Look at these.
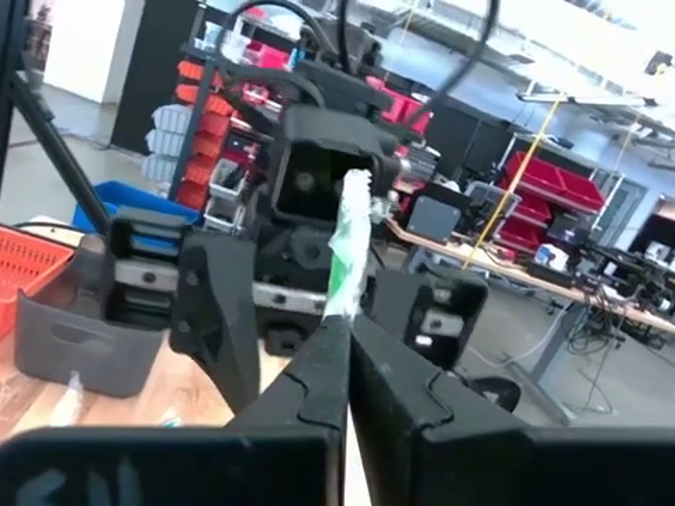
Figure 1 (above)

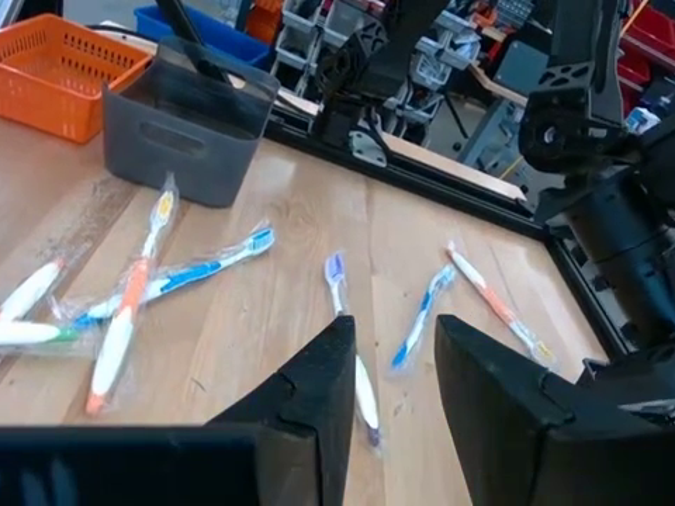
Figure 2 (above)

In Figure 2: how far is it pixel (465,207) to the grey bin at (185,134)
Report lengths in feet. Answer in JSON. {"value_ft": 1.4}
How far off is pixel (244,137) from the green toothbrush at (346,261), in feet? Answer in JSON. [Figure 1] {"value_ft": 7.4}
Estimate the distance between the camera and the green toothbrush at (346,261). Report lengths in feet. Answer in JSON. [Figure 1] {"value_ft": 0.4}
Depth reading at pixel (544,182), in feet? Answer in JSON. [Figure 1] {"value_ft": 15.4}
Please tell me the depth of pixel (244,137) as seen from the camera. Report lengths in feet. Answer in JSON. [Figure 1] {"value_ft": 7.3}
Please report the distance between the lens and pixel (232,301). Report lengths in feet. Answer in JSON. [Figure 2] {"value_ft": 1.2}
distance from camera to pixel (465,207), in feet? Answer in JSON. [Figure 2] {"value_ft": 2.2}
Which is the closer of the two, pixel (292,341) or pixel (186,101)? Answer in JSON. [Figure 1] {"value": "pixel (292,341)"}
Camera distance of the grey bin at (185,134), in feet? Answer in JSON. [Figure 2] {"value_ft": 1.3}
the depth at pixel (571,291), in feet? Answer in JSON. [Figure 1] {"value_ft": 8.1}
